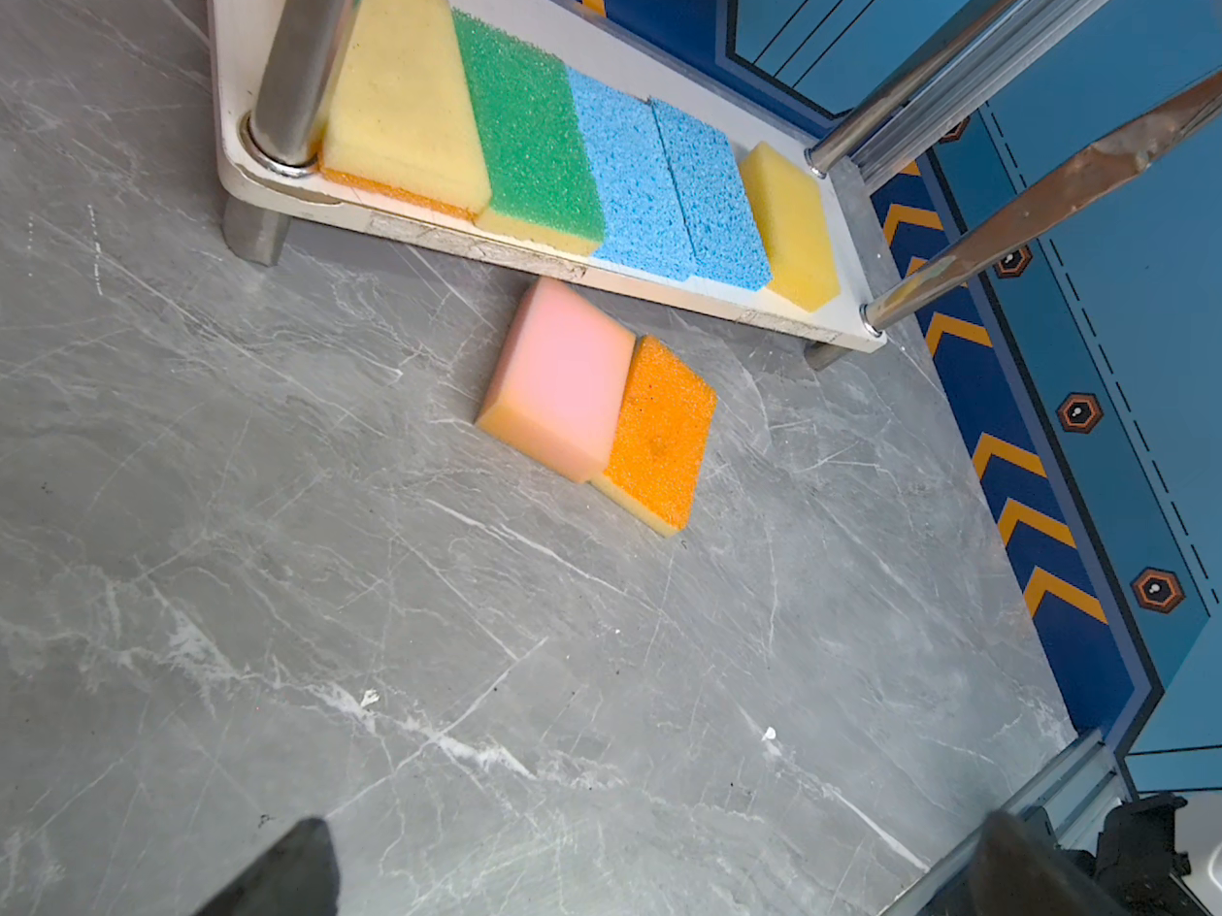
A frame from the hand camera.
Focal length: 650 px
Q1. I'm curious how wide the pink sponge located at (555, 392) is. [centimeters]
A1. 7.5

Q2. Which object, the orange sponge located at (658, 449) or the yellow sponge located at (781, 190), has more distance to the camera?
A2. yellow sponge

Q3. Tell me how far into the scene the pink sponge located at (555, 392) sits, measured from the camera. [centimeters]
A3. 36.3

